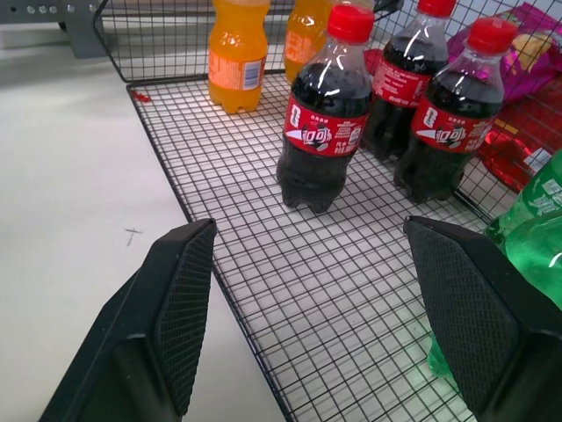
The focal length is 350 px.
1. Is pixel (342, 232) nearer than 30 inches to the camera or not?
Yes
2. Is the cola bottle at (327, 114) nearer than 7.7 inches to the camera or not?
No
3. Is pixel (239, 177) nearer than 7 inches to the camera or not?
No
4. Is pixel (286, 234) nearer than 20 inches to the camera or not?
Yes
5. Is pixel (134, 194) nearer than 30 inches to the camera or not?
Yes
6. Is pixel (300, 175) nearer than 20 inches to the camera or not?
Yes
